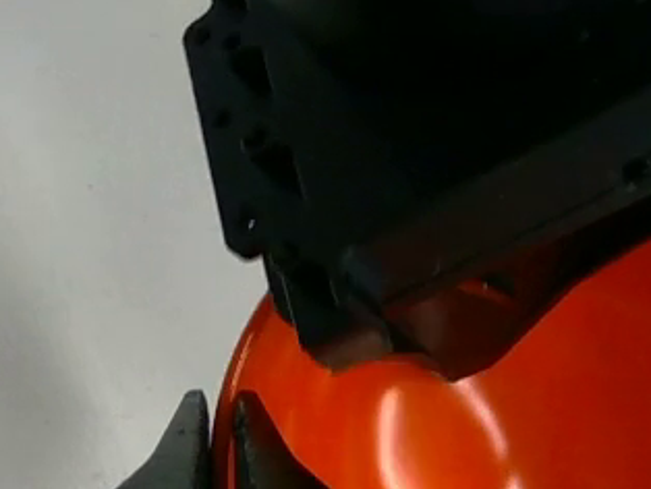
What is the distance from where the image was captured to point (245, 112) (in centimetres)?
11.9

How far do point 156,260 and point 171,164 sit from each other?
0.055 metres

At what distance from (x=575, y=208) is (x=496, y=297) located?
42mm

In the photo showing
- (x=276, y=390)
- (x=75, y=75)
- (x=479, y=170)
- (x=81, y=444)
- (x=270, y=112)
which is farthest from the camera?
(x=75, y=75)

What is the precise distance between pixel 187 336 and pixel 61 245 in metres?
0.082

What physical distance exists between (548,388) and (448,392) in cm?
2.2

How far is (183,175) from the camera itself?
1.475 feet

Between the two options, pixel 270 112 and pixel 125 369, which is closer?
pixel 270 112

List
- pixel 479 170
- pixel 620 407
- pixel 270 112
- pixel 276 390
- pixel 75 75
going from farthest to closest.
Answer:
pixel 75 75 → pixel 620 407 → pixel 276 390 → pixel 270 112 → pixel 479 170

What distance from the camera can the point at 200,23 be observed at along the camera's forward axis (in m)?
0.136

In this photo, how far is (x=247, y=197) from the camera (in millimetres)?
114

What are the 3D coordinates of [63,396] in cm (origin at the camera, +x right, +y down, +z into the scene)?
(-13.0, 7.6, 39.0)

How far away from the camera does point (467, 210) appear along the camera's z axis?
0.318 feet

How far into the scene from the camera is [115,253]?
420 millimetres

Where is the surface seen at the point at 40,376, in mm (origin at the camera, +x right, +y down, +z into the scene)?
(-140, 65, 387)

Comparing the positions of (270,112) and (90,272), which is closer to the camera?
(270,112)

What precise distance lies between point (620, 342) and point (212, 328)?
0.286 metres

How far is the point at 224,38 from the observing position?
12.8cm

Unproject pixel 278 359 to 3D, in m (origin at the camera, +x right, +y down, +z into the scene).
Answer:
(-0.009, 0.023, 0.161)

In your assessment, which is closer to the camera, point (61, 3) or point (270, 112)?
point (270, 112)

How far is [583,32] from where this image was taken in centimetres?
9.3

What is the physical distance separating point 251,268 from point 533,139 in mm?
371

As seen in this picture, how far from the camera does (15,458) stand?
0.372 m
